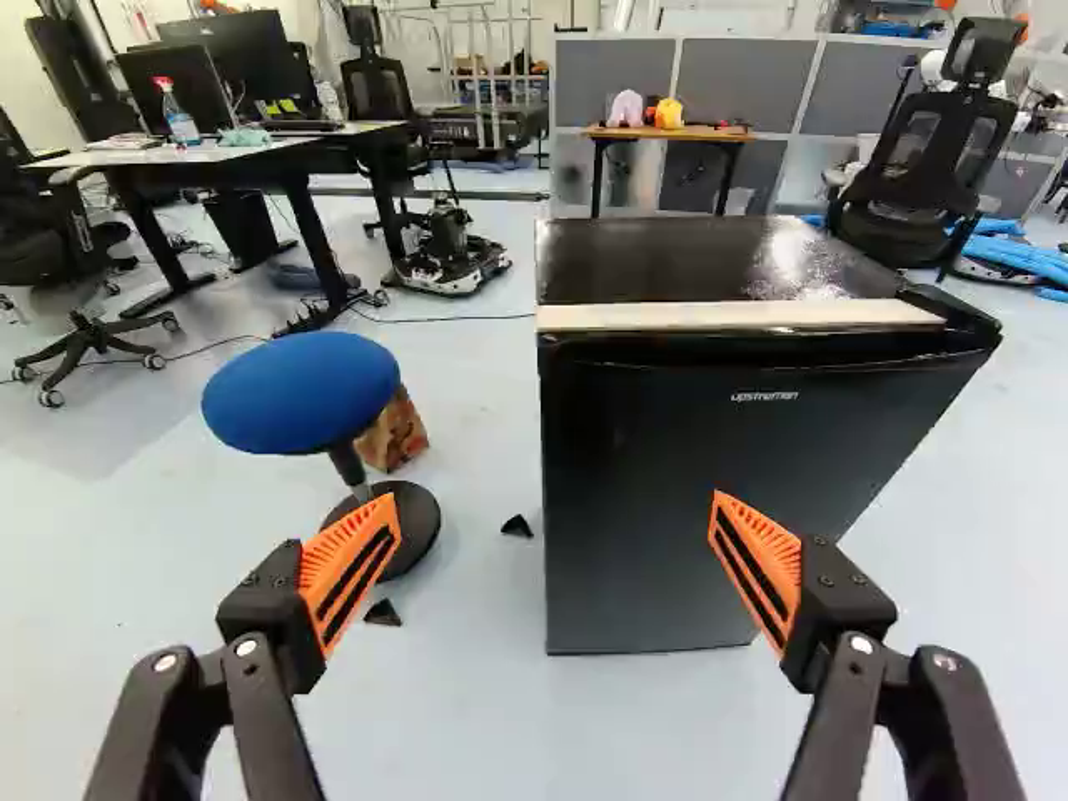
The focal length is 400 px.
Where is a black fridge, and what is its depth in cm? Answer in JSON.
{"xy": [743, 357], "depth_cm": 39.0}
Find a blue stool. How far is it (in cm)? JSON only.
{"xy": [302, 392], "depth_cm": 65.2}
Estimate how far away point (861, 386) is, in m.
0.405
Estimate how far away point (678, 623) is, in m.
0.772
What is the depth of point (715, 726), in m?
0.769
